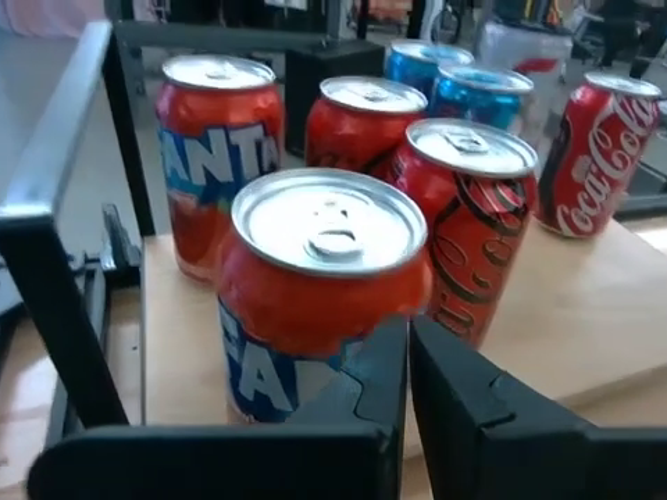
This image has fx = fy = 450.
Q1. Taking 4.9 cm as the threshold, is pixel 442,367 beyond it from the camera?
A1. Yes

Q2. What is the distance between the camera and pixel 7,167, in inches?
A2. 85.4

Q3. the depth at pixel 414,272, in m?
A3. 0.118

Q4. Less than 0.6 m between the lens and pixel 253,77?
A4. Yes

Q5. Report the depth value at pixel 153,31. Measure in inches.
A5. 92.1

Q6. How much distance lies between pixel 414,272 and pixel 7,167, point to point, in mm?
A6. 2579

